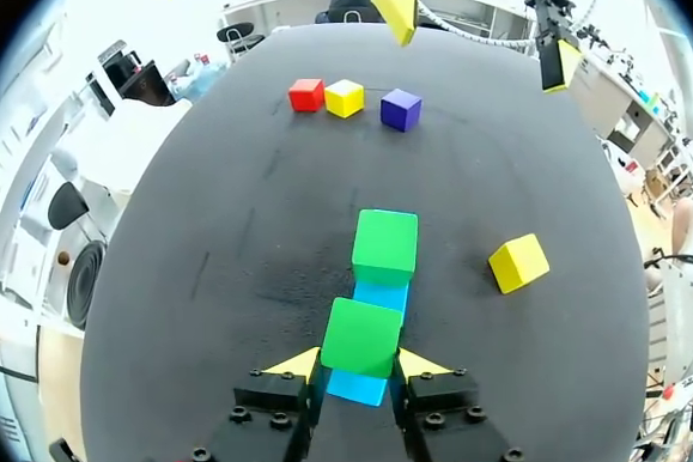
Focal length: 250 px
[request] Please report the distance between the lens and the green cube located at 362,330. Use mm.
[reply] Its depth is about 105 mm.
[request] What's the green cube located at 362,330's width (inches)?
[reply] About 1.2 in.
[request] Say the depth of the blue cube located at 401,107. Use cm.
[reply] The camera is 20.7 cm from the blue cube located at 401,107.
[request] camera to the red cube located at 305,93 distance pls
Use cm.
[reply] Around 23.1 cm.
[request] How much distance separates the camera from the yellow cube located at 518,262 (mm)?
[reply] I'd estimate 143 mm.
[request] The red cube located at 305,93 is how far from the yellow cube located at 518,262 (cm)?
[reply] Close to 26.0 cm.
